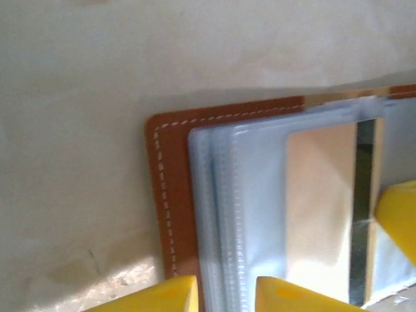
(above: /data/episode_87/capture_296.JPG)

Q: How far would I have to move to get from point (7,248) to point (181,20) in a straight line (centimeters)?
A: 7.9 cm.
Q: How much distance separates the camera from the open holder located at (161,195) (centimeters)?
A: 9.7 cm.
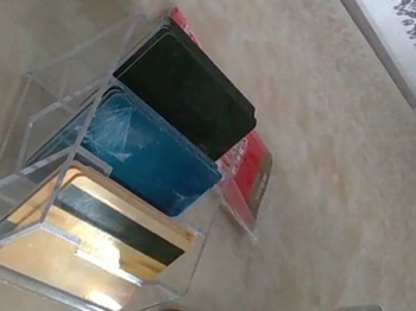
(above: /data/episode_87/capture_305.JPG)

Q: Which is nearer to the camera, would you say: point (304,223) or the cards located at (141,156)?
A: The cards located at (141,156).
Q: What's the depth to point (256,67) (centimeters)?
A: 46.0 cm.
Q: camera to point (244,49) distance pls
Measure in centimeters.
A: 44.6 cm.
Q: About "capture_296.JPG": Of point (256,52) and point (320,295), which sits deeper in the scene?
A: Point (256,52).
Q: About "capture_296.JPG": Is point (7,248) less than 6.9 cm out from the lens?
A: No.
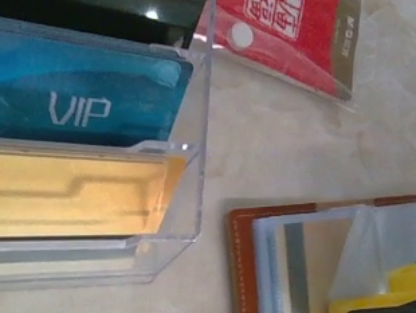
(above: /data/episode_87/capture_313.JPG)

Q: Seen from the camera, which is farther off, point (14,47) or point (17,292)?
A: Point (17,292).
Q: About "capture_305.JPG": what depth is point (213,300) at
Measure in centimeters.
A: 38.1 cm.
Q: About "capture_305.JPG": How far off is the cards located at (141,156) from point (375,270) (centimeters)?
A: 49.0 cm.
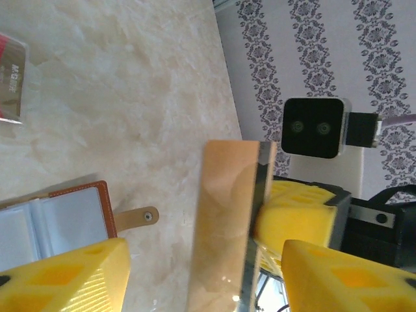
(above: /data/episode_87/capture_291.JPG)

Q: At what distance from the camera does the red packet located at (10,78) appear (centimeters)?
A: 21.8 cm.
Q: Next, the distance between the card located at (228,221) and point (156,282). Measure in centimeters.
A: 27.3 cm.
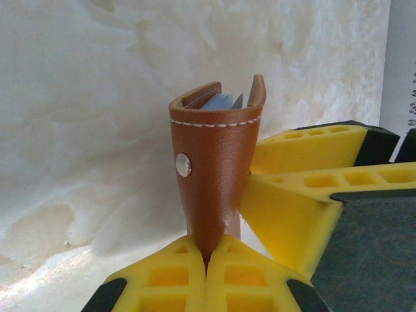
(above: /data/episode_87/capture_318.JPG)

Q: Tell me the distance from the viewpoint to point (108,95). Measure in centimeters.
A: 12.1 cm.
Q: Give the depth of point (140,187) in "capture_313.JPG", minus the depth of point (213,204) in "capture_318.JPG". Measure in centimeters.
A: 11.7 cm.
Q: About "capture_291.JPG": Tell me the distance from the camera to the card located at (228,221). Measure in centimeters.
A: 10.8 cm.
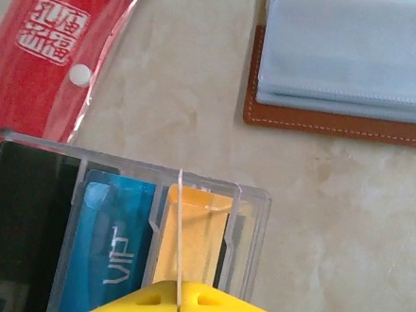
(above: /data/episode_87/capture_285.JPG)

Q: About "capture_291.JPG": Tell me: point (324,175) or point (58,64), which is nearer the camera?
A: Point (324,175).
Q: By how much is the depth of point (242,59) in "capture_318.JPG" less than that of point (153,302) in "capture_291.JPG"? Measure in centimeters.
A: 13.7 cm.
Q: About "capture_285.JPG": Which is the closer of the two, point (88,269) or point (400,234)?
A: Point (88,269).
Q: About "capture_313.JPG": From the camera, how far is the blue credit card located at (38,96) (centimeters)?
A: 17.6 cm.
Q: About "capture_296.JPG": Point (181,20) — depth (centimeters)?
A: 9.7 cm.
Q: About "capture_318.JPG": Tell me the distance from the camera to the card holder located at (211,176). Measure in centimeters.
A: 7.1 cm.
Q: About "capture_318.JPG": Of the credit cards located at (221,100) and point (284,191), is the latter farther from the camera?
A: No.
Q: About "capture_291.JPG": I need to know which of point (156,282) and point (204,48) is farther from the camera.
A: Point (204,48).
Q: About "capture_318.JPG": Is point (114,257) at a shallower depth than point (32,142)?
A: No.
